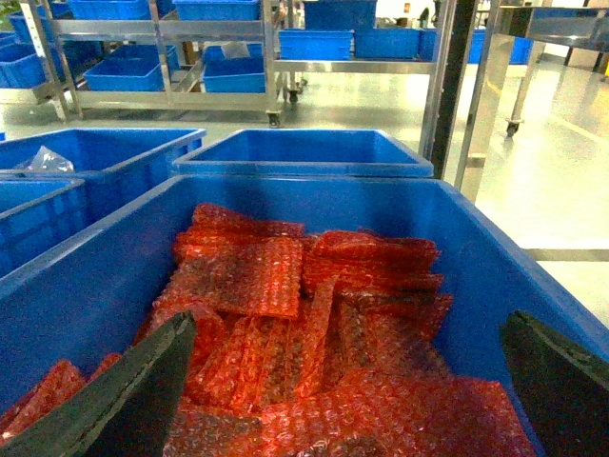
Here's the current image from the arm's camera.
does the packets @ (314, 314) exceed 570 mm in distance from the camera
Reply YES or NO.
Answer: NO.
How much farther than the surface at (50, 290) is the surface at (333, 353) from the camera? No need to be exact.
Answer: 61 mm.
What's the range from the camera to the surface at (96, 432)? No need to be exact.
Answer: 61 mm.
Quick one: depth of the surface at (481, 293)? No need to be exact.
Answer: 318 mm.
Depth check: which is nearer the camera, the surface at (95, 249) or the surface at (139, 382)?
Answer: The surface at (139, 382).
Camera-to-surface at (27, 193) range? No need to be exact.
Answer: 493 mm.
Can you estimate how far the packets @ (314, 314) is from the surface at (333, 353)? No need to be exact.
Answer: 39 mm.
